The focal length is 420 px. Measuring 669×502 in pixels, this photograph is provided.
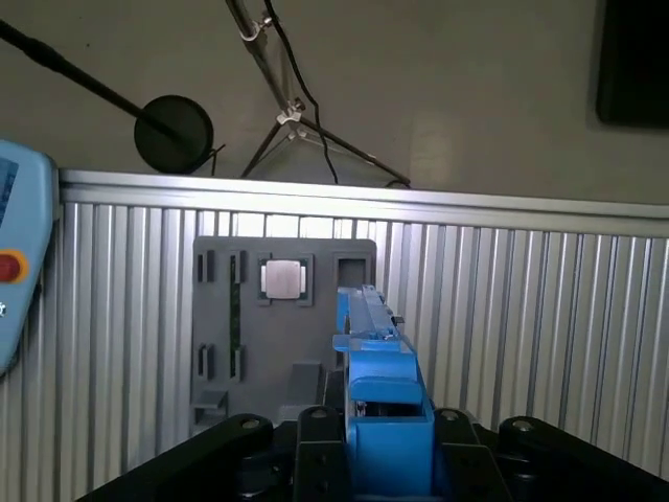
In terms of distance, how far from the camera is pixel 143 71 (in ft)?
4.09

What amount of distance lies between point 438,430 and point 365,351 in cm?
3.1

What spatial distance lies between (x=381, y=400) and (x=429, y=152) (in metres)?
1.24

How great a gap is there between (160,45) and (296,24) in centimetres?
41.7

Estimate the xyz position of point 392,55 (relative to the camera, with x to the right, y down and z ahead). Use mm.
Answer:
(178, -610, 1250)

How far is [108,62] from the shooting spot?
4.088 feet

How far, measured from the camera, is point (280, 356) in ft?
1.54

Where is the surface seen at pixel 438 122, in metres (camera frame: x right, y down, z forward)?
(0.320, -0.410, 1.262)

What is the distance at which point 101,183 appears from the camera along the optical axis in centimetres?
46.1

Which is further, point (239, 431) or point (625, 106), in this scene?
point (625, 106)

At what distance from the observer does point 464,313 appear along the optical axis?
47.7cm

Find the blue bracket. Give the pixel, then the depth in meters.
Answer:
(382, 382), 0.115 meters

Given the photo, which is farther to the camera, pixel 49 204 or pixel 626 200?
pixel 626 200

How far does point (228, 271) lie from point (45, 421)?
0.940 ft

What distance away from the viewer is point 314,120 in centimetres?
124.8

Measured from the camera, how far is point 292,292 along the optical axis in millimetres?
453

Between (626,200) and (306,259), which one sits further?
(626,200)

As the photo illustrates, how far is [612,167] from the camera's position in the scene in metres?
1.27
